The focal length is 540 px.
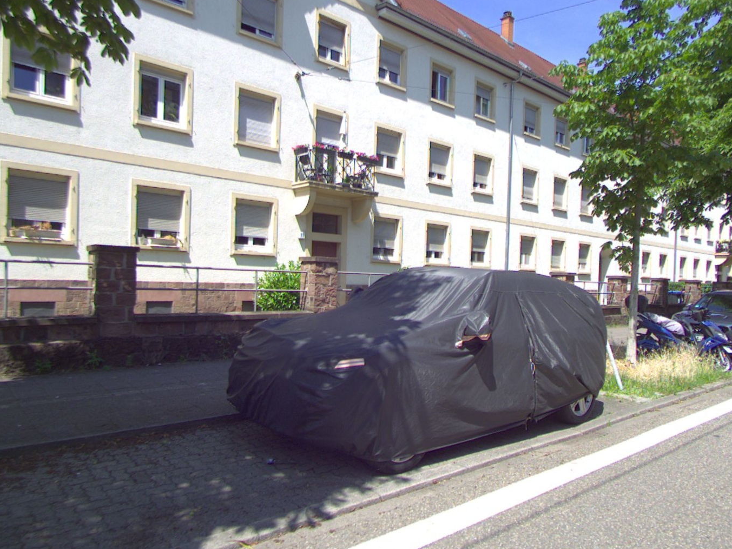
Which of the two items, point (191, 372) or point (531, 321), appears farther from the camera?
point (191, 372)

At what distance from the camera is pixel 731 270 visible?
147ft

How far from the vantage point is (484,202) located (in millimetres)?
22743

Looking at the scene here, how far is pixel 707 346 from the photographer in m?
10.0

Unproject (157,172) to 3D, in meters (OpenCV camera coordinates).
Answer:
(-5.34, -2.51, 13.70)

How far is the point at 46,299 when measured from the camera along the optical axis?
39.5 ft

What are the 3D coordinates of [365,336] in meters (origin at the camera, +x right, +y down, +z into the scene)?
(-0.01, 0.48, 4.28)

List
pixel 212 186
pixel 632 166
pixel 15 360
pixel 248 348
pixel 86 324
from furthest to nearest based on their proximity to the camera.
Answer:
pixel 212 186
pixel 632 166
pixel 86 324
pixel 15 360
pixel 248 348

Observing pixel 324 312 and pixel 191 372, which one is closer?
pixel 324 312

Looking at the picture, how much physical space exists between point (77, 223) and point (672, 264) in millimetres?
36372

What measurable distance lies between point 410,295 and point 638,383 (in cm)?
480

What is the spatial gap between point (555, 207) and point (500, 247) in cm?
486

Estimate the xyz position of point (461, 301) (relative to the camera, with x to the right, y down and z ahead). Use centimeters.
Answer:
(86, 23, 486)

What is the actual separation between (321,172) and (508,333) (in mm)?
12571

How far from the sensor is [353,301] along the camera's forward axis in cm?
569

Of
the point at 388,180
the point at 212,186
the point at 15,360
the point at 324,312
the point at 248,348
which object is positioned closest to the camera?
the point at 248,348

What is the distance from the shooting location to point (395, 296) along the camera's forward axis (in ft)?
17.8

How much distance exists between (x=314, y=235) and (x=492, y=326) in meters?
12.6

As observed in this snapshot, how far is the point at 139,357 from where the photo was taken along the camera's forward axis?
7.52 m

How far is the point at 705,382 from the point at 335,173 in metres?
12.0

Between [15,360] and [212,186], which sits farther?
[212,186]

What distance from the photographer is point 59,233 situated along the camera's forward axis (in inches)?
488

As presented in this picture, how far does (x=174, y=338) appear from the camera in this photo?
787 cm
